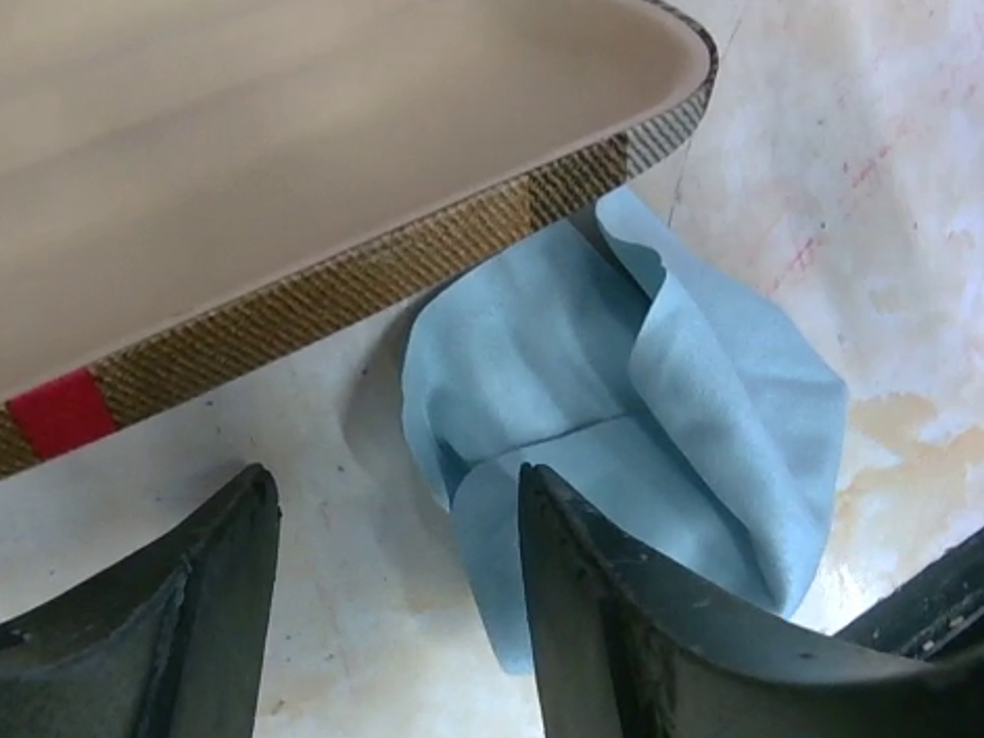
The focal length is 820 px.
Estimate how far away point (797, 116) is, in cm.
18.3
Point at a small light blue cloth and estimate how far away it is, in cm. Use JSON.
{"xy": [644, 375], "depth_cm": 13.8}
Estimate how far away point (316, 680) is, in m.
0.161
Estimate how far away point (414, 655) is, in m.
0.167
